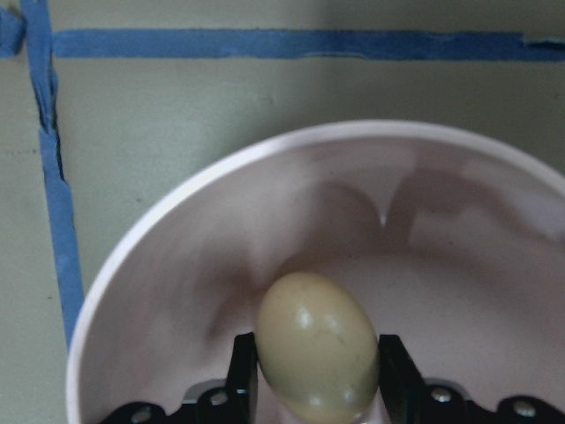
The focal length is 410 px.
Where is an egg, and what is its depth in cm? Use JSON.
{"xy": [314, 333], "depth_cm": 13.3}
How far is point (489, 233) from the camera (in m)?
0.143
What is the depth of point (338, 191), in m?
0.153
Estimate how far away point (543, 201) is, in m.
0.098
